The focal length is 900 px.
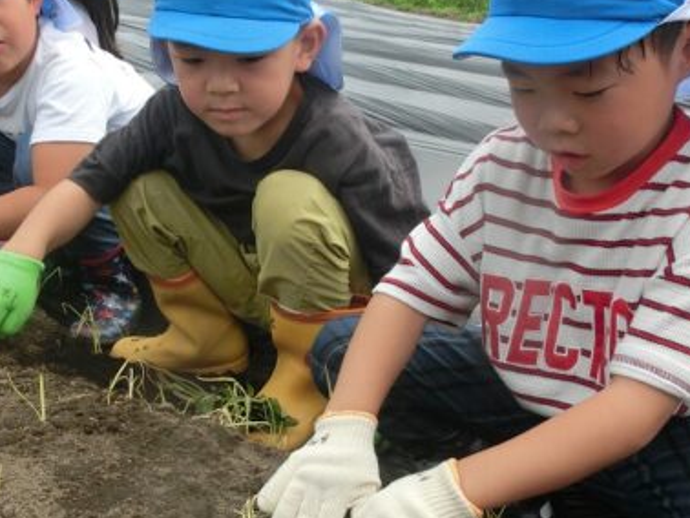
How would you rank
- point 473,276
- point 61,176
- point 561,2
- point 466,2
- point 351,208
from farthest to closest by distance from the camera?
point 466,2
point 61,176
point 351,208
point 473,276
point 561,2

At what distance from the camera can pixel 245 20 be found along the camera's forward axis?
1.53 m

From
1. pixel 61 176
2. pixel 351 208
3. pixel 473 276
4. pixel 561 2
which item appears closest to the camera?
pixel 561 2

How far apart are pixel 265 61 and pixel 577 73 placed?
0.64m

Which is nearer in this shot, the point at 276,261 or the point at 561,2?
the point at 561,2

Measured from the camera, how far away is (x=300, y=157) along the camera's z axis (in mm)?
1738

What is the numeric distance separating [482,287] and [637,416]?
1.16 feet

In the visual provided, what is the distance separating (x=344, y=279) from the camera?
5.68 ft

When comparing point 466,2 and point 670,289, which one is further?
point 466,2

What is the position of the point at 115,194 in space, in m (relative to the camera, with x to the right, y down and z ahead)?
(-0.48, -0.13, 1.88)

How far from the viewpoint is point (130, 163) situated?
6.06 ft

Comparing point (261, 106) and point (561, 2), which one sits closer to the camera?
point (561, 2)

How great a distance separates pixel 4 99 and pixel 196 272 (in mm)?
707

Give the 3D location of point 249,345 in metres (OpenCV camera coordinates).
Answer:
(-0.23, 0.21, 2.16)

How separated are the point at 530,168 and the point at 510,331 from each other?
0.25 meters

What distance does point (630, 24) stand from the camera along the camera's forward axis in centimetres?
105

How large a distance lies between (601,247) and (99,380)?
3.53ft

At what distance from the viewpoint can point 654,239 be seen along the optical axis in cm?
121

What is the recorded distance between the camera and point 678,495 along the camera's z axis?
1.32 meters

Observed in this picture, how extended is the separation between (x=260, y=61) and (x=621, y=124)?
68 cm

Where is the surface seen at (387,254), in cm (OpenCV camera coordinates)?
(8, -1, 179)

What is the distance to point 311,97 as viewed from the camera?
5.78 ft

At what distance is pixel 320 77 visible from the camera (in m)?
1.78
